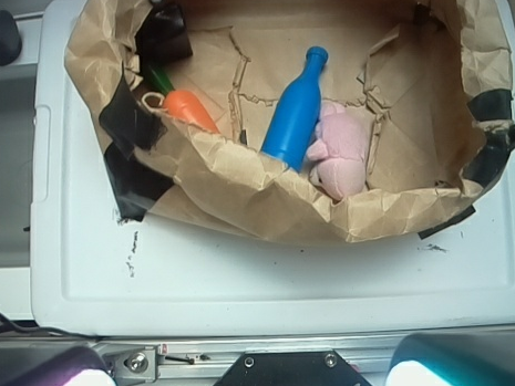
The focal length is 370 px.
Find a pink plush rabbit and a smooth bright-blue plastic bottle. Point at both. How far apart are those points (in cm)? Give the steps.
Pink plush rabbit: pixel (340, 149), depth ≈ 26.3 cm
Smooth bright-blue plastic bottle: pixel (294, 122), depth ≈ 26.2 cm
Offset across the image ≈ 3.9 cm
Depth offset = 26.3 - 26.2 = 0.1 cm
Straight-line distance = √(offset across the image² + depth offset²) = √(3.9² + 0.1²) = 3.9 cm
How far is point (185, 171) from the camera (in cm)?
18.6
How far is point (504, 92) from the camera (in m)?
0.187
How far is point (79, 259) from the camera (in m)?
0.286
